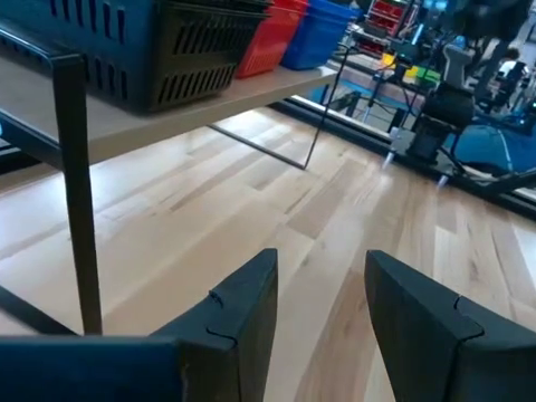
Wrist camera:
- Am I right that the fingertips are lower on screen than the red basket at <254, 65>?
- Yes.
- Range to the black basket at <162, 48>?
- About 15.0cm.
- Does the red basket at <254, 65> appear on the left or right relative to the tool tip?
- Left.
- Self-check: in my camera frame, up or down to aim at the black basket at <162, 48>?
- Up.
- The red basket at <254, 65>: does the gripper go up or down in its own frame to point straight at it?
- Up.
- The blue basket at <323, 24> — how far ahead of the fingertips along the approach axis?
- About 31.7cm.
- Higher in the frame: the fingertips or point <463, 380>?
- The fingertips.
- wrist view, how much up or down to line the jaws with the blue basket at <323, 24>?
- 10.4cm up.
